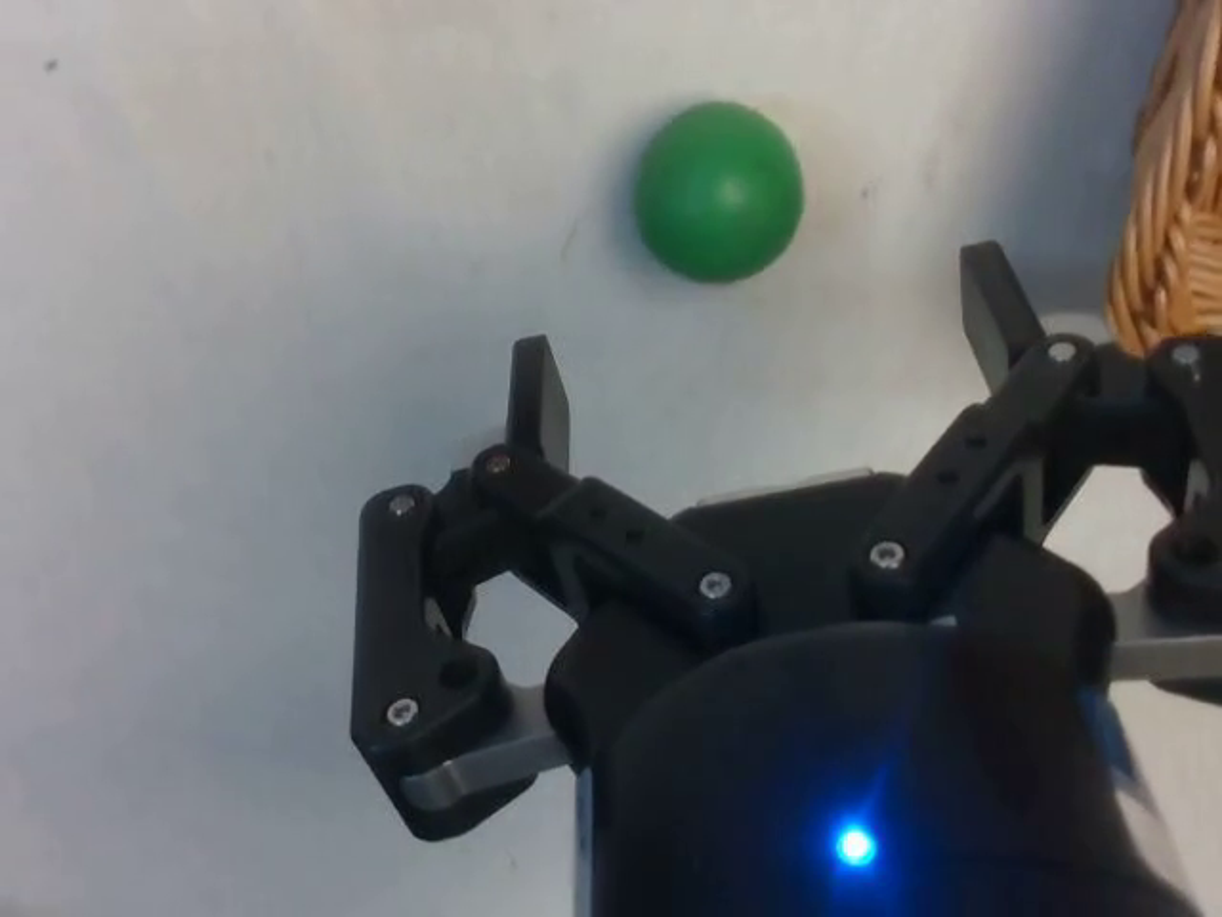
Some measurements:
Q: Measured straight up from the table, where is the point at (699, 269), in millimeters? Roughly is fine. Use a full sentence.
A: Relative to the table, the height of the point at (699, 269) is 35mm.
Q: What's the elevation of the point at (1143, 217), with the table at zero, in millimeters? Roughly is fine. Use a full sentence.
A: Relative to the table, the height of the point at (1143, 217) is 66mm.
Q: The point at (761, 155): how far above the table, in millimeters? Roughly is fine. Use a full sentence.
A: Relative to the table, the height of the point at (761, 155) is 31mm.
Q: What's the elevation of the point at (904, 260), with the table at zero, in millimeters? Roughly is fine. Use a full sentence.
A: Relative to the table, the height of the point at (904, 260) is 0mm.
